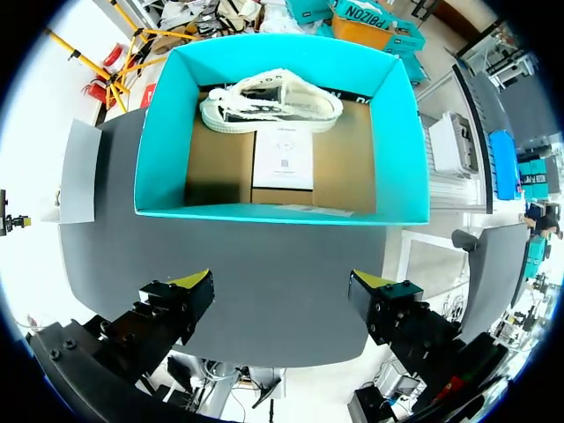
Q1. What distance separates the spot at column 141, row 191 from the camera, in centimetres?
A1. It's about 20.2 cm away.

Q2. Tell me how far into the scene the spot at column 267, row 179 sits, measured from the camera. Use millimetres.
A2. Maybe 346 mm.

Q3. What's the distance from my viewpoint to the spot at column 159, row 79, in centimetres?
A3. Approximately 18.7 cm.

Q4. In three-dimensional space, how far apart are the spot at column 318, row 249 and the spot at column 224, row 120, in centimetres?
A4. Somewhere around 29.9 cm.

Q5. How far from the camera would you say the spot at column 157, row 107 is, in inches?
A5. Looks like 8.1 in.

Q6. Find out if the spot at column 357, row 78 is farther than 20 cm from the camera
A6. Yes.

